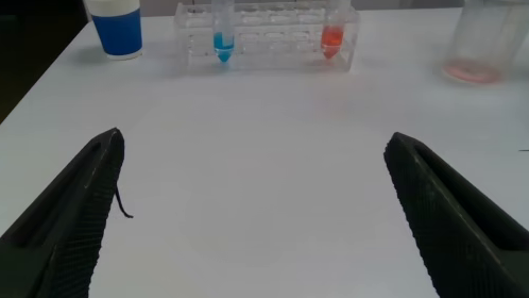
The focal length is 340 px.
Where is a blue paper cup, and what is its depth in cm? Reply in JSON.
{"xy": [112, 0], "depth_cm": 45.6}
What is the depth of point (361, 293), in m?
0.233
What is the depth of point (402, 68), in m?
0.476
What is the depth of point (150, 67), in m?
0.500
